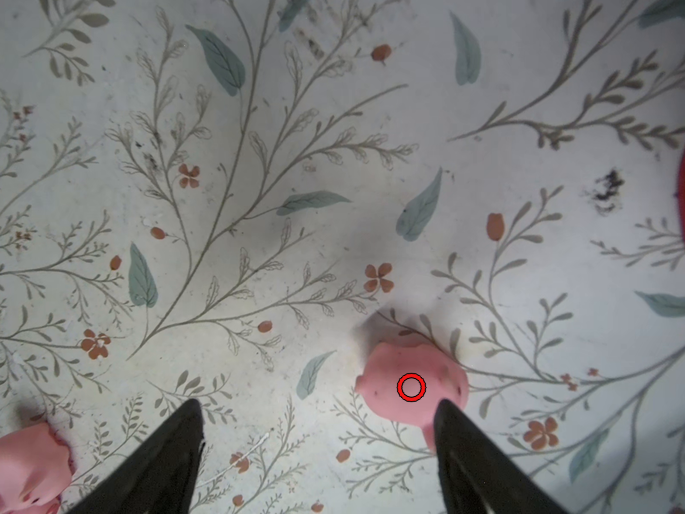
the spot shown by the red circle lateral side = right
